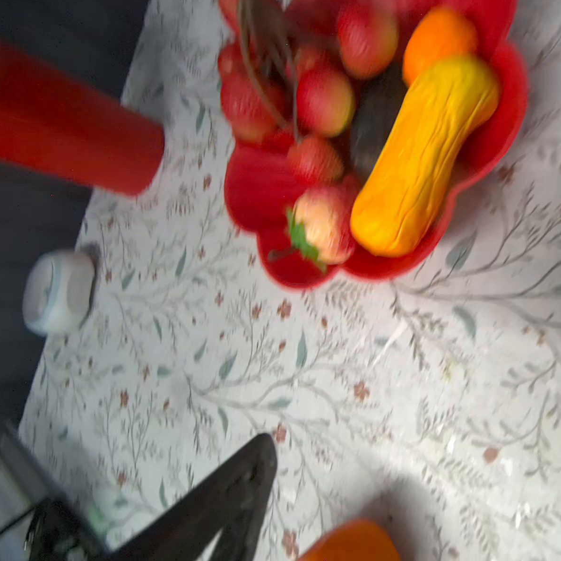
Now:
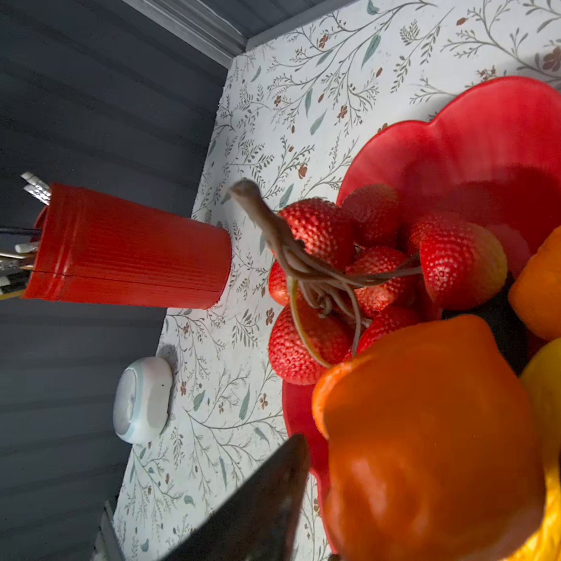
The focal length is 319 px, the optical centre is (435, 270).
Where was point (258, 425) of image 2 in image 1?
[196, 274]
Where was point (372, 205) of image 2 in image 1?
[303, 16]
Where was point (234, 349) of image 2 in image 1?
[168, 221]
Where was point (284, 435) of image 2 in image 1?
[223, 273]
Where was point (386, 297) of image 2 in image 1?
[316, 58]
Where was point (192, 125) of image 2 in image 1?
[115, 30]
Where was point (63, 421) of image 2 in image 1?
out of view
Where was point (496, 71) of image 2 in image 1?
out of view
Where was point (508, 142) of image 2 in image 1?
out of view
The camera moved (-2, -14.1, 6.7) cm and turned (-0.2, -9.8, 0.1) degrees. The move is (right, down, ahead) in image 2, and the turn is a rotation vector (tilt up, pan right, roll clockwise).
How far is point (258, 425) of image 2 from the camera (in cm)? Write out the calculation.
In image 1: (196, 274)
Lens distortion: small, but non-square pixels can throw off triangulation
Depth ≈ 31.8 cm
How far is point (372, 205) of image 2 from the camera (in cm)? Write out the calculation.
In image 1: (303, 16)
Lens distortion: small, but non-square pixels can throw off triangulation
Depth ≈ 18.0 cm
